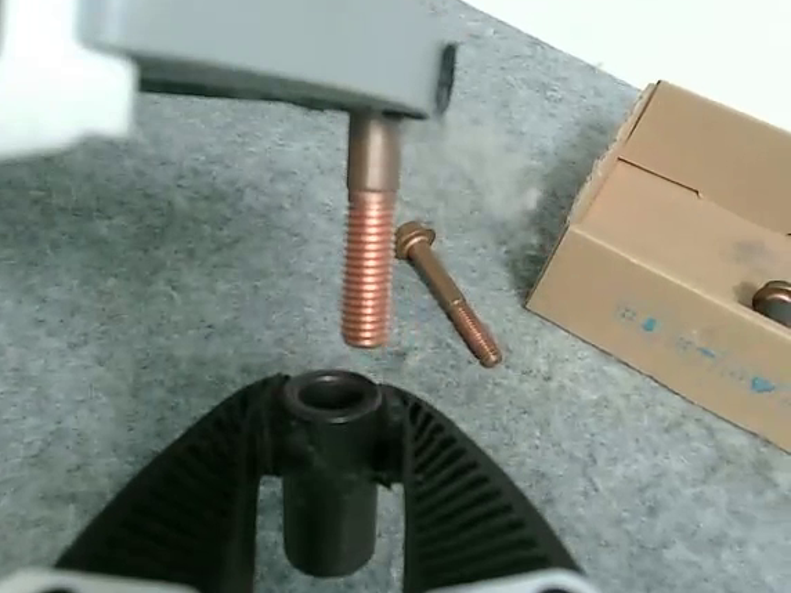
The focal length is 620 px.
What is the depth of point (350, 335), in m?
0.117
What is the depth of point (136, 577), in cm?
7.7
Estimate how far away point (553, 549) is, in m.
0.087
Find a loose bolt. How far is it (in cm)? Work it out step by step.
Pixel: (448, 293)
Endpoints: (403, 223), (482, 363)
Size in pixels = √((482 - 403)² + (363 - 223)²) = 161 px
Real size ≈ 7.2 cm
Depth = focal length · real size / size in pixels = 620 · 7.2 / 161 = 27.7 cm
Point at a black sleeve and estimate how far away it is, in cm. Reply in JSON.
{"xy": [328, 477], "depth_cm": 10.9}
